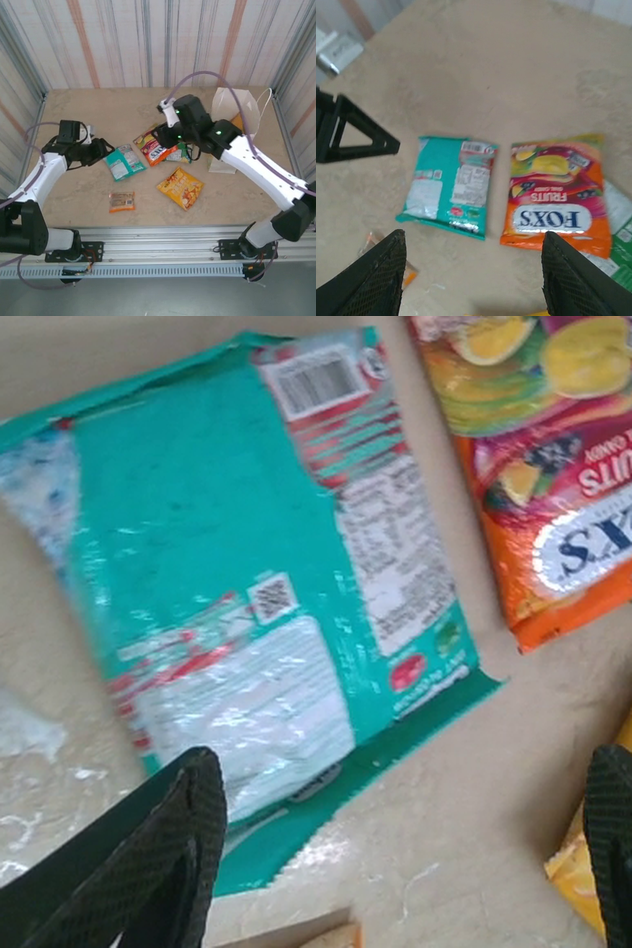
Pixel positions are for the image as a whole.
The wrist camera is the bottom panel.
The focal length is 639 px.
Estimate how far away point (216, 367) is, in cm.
18.3
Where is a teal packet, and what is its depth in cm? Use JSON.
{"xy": [231, 643], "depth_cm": 18.2}
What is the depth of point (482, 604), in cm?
28.0
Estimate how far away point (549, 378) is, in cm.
24.7
